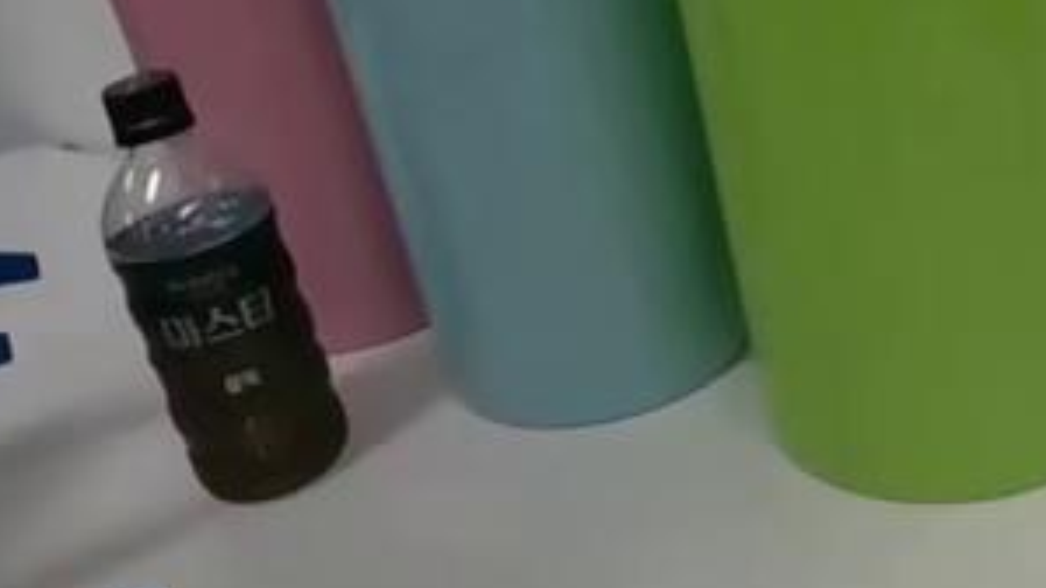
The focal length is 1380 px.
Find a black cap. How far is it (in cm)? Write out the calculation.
Location: (138, 106)
Opposite edges: (108, 120), (185, 94)
Size in pixels = √((185 - 108)² + (120 - 94)²) = 81 px
Actual size ≈ 3.0 cm
Depth = focal length · actual size / size in pixels = 1380 · 3.0 / 81 = 51.1 cm
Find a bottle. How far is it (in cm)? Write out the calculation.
Location: (208, 271)
Opposite edges: (136, 74), (281, 491)
Size in pixels = √((281 - 136)² + (491 - 74)²) = 441 px
Actual size ≈ 18.4 cm
Depth = focal length · actual size / size in pixels = 1380 · 18.4 / 441 = 57.6 cm
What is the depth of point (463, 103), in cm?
52.7
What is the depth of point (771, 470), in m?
0.54
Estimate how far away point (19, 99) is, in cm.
107.4
